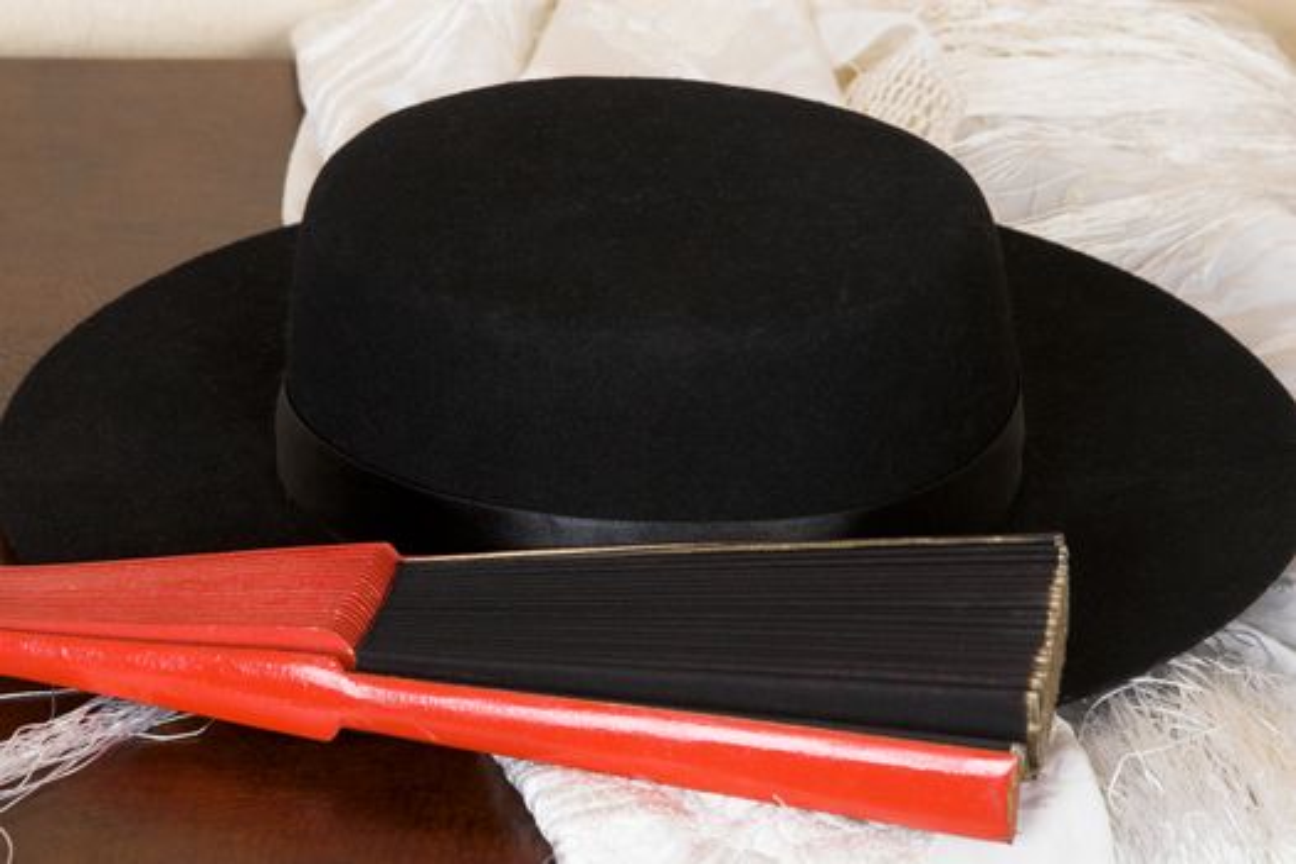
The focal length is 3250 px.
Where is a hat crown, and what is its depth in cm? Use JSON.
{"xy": [648, 302], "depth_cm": 77.0}
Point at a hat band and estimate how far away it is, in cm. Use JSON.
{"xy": [504, 524], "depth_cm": 78.5}
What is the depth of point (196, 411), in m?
0.871
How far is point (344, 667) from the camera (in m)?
0.734
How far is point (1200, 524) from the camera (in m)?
0.834
